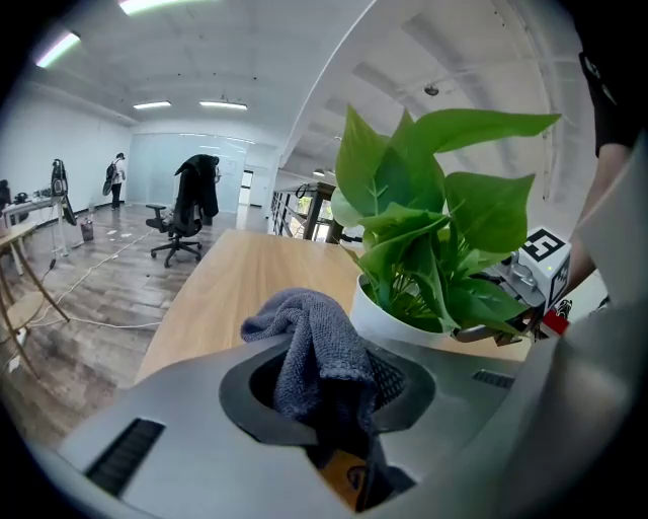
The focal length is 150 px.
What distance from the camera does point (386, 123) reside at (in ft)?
10.545

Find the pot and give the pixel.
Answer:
(390, 317)

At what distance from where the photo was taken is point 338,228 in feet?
2.695

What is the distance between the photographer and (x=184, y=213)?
120.8 centimetres

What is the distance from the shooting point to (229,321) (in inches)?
7.09

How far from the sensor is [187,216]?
125.8cm

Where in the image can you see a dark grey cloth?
(309, 346)

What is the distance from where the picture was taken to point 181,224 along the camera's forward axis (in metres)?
1.236

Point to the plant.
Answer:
(424,233)
